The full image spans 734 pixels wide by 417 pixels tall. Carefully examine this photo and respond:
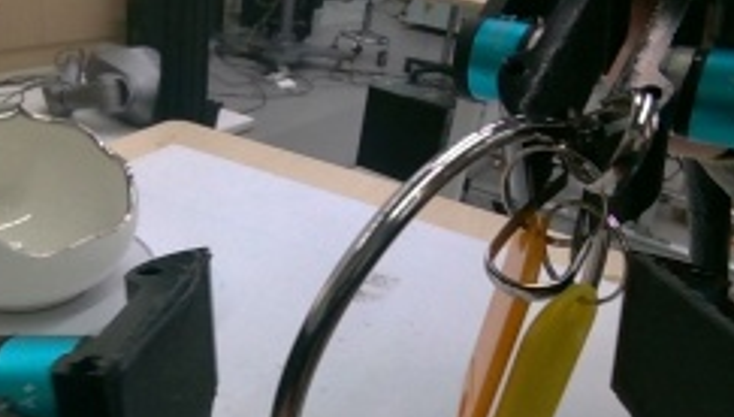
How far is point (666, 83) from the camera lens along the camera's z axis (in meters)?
0.131

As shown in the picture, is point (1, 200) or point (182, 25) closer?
point (1, 200)

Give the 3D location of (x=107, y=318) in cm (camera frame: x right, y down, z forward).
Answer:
(-16.1, 6.9, 39.9)

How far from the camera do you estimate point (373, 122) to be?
2326 millimetres

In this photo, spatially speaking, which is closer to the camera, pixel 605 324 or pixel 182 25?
pixel 605 324

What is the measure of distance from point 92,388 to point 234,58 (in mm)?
3765

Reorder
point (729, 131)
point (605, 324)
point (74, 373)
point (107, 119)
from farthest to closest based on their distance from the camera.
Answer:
point (107, 119) > point (605, 324) > point (729, 131) > point (74, 373)

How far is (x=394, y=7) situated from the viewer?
530.1 cm

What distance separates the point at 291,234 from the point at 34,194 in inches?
8.20

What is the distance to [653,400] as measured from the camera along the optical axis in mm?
93

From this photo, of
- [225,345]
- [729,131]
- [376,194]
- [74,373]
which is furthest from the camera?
[376,194]

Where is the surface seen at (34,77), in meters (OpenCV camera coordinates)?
(-1.435, -0.563, 2.842)

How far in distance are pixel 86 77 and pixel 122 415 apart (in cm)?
259.4

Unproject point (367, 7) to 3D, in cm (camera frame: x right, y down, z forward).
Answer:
(-0.4, -128.4, 434.2)

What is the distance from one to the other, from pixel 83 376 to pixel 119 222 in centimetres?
37.1

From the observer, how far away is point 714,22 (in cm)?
13.7

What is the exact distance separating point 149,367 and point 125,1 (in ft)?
11.670

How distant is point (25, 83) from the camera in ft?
8.900

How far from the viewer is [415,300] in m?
0.501

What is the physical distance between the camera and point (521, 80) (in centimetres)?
12.4

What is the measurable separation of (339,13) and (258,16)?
0.974 meters

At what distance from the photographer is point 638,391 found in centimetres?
9.9
